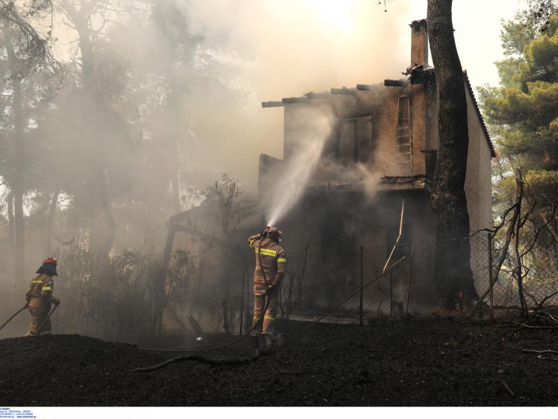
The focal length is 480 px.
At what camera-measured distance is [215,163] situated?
24.2 m

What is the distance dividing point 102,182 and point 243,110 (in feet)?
24.3

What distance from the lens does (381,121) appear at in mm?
14406

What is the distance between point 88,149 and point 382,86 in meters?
11.7

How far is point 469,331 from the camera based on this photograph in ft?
21.5

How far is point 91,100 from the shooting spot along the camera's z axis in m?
18.2

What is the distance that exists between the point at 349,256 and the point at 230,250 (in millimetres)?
3607

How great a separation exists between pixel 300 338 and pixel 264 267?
4.54ft

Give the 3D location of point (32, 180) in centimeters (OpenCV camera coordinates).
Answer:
(-1163, -137, 2259)

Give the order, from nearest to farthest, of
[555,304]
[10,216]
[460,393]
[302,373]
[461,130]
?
1. [460,393]
2. [302,373]
3. [555,304]
4. [461,130]
5. [10,216]

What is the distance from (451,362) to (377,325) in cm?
230

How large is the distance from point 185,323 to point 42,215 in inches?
792

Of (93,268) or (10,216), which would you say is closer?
(93,268)

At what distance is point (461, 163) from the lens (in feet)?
29.8

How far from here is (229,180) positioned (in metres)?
11.8

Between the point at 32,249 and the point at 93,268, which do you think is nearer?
the point at 93,268

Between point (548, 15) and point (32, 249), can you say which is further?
point (32, 249)

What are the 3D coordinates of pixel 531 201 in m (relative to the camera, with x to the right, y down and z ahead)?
(9.73, -0.31, 18.42)

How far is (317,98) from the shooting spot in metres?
15.2

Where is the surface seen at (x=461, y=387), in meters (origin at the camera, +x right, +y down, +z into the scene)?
(1.82, 1.78, 4.77)

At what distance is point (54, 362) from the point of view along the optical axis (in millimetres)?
6324

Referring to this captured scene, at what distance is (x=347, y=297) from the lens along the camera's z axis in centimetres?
1302

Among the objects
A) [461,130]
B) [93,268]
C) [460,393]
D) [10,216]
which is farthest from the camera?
[10,216]
